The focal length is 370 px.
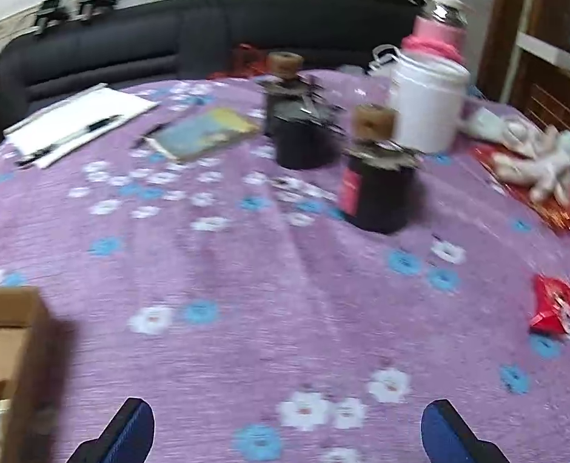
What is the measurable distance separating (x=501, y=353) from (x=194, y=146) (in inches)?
13.47

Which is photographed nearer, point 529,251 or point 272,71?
point 529,251

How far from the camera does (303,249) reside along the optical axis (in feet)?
0.885

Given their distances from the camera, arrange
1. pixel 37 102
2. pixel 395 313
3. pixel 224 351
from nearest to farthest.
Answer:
pixel 224 351
pixel 395 313
pixel 37 102

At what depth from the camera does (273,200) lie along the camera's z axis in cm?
31.4

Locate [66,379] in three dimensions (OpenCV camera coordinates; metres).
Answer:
(-0.134, 0.084, 0.184)

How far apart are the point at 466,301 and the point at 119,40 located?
4.521 feet

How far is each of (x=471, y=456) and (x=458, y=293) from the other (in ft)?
0.637

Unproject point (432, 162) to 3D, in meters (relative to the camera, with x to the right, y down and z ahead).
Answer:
(0.162, -0.081, 0.389)

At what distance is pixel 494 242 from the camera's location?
0.287m

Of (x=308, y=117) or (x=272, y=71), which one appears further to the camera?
(x=272, y=71)

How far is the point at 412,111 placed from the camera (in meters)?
0.379

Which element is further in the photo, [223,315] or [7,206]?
[7,206]

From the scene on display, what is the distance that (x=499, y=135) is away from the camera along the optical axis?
41.1 cm

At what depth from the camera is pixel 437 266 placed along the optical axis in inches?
10.41

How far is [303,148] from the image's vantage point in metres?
0.347

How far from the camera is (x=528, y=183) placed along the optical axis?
1.153 ft

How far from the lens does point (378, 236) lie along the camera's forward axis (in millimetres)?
283

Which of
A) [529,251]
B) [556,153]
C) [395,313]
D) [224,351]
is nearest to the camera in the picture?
[224,351]

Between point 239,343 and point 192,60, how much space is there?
124.8 centimetres

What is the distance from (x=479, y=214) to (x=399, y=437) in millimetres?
213

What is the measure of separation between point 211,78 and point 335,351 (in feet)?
3.998

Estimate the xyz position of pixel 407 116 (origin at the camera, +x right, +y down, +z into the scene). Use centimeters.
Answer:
(13.3, -13.2, 38.5)
